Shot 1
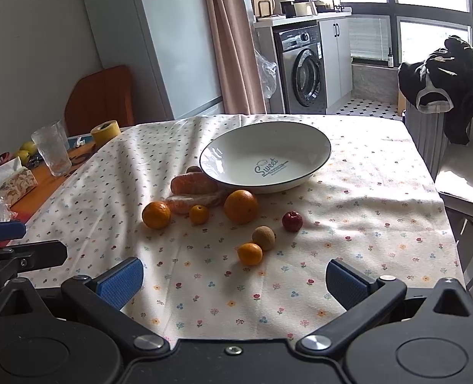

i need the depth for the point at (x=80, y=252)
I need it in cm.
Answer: 37.0
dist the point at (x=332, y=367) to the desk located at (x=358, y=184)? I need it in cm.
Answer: 37.2
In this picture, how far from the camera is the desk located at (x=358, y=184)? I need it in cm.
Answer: 38.2
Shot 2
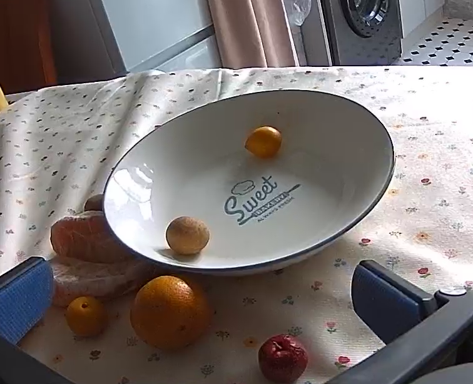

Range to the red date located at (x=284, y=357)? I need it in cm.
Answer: 21.7
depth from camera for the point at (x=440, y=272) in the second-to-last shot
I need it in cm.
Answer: 23.6
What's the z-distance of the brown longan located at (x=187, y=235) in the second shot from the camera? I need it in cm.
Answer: 29.3
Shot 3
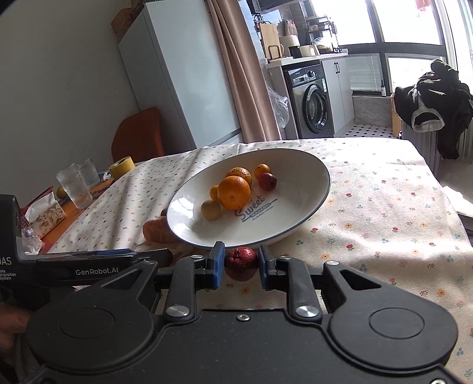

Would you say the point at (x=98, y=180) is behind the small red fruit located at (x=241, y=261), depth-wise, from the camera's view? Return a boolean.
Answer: true
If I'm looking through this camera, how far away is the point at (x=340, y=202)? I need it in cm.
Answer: 24.7
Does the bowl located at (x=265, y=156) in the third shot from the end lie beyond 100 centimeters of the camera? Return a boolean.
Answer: false
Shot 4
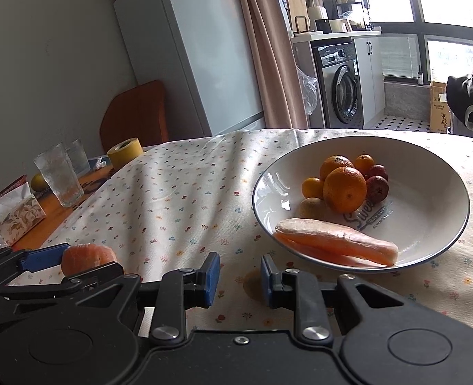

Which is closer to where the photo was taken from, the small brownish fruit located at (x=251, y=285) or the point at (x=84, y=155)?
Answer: small brownish fruit located at (x=251, y=285)
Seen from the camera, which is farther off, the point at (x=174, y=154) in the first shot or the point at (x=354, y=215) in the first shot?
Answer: point at (x=174, y=154) in the first shot
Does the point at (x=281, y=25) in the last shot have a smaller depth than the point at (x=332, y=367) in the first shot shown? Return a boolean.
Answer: false
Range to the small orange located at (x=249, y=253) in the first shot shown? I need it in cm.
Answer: 30.0
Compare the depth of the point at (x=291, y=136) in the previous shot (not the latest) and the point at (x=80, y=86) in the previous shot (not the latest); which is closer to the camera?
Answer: point at (x=80, y=86) in the previous shot (not the latest)
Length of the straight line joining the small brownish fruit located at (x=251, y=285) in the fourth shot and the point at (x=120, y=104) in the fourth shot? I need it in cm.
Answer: 124.4
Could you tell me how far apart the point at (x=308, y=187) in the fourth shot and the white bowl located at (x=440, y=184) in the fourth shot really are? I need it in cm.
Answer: 13.7
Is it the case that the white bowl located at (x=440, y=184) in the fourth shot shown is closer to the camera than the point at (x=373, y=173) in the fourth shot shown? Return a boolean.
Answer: true
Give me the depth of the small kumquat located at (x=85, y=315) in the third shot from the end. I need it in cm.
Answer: 26.3
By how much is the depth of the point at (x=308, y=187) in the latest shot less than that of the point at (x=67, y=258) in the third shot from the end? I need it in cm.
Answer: 7.4
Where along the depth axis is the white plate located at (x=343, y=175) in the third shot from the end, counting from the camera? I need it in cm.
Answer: 32.8
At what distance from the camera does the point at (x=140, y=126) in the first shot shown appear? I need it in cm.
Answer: 77.5
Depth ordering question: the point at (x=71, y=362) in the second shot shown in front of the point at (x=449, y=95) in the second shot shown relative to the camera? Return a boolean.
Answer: true
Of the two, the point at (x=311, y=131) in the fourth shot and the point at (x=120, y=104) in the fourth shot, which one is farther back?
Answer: point at (x=120, y=104) in the fourth shot
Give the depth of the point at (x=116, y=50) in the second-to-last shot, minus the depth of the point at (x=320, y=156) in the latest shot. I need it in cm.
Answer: 76.4
